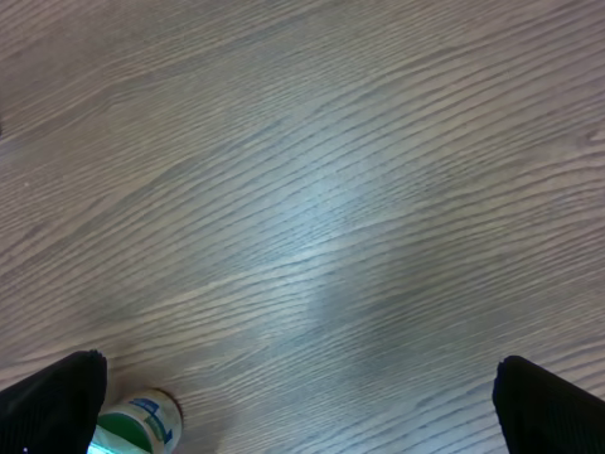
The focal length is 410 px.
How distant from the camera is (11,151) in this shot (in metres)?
0.416

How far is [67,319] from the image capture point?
1.326ft

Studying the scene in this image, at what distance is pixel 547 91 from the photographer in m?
0.356

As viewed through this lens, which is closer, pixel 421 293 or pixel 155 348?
pixel 421 293

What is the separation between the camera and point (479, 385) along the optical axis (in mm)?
356

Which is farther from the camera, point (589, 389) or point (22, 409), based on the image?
point (589, 389)

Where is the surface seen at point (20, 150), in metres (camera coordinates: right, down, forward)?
(-0.289, -0.078, 0.415)

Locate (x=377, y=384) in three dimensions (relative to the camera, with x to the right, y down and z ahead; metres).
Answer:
(0.067, 0.141, 0.366)

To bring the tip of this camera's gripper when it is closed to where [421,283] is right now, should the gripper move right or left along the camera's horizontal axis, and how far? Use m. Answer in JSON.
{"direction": "right", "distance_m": 0.107}

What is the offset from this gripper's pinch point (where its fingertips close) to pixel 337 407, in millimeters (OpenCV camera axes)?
(32, 129, 275)

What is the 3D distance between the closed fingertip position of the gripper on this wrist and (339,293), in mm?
281

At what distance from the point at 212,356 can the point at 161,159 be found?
19.5 cm

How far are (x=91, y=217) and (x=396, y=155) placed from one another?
30.2 centimetres

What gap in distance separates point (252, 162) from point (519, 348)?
11.42 inches

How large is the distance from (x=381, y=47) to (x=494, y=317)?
0.262 m

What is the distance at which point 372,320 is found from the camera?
368 millimetres

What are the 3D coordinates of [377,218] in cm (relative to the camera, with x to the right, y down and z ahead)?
(6.8, -0.7, 37.0)

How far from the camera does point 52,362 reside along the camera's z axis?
0.405 metres

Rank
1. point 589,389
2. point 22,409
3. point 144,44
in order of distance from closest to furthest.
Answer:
point 22,409, point 589,389, point 144,44

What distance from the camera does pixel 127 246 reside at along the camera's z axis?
398 millimetres

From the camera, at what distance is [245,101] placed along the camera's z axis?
1.271 feet

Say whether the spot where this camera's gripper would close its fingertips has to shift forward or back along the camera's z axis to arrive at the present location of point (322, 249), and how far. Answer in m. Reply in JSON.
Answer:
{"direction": "forward", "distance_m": 0.280}

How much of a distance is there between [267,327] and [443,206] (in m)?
0.193

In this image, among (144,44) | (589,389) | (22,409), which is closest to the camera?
(22,409)

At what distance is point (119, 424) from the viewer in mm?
316

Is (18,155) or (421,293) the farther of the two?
(18,155)

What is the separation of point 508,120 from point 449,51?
0.082 m
